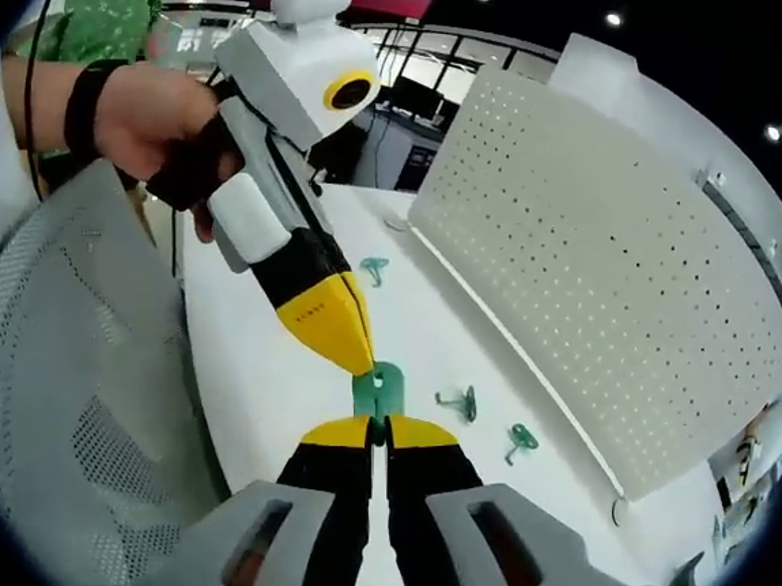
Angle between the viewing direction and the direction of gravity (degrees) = 53 degrees
